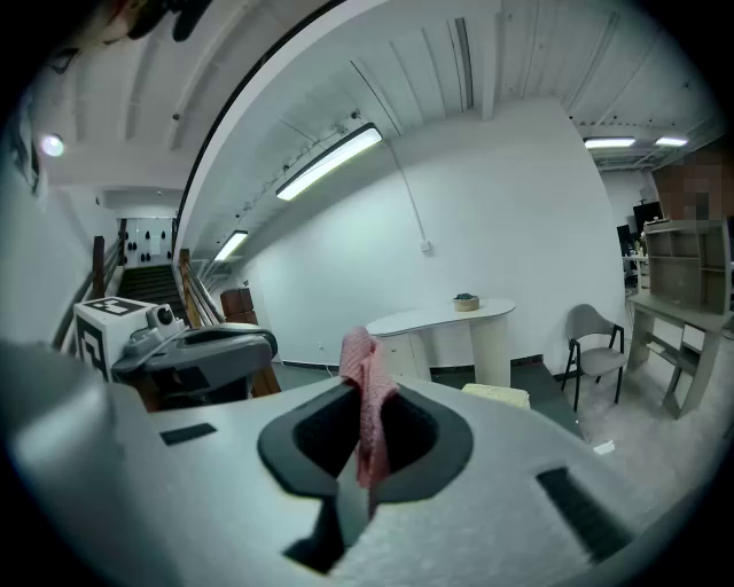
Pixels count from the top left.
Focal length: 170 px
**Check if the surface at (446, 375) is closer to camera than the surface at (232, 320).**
No.

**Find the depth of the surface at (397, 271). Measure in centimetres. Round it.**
178 centimeters.

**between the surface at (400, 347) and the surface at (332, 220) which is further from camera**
The surface at (332, 220).

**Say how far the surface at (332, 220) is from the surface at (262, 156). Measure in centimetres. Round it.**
108 centimeters.

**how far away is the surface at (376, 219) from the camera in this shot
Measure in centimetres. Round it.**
181 centimeters.

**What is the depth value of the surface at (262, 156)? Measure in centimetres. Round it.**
134 centimeters.

